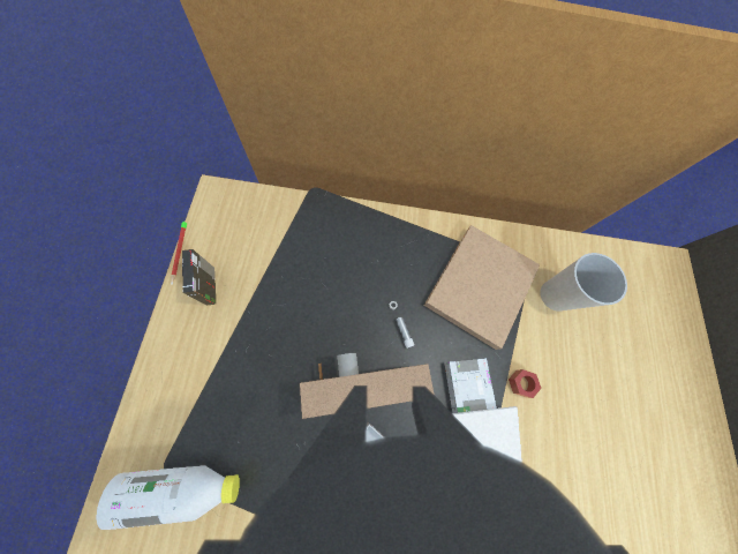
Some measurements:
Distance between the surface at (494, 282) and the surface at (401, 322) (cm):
17.9
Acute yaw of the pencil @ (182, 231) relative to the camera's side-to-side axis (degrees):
90
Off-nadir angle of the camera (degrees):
19
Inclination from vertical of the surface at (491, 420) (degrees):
74
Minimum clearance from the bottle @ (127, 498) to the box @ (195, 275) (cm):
22.6
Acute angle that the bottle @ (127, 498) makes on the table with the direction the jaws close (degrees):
4
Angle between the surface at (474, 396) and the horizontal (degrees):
0
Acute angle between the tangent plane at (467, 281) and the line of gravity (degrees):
90
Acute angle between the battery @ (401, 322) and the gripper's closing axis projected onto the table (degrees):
69
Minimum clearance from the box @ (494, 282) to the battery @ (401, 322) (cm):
4.5
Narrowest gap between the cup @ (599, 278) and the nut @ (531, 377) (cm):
12.3
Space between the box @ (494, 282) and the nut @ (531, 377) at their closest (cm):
4.5
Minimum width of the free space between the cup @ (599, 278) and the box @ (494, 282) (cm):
2.4
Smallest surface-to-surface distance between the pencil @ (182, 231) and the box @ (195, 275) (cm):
4.4
